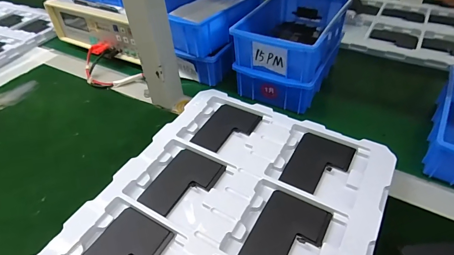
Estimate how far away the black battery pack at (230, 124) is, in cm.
41.2
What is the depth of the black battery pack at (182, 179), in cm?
34.8
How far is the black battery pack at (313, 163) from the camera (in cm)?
35.5
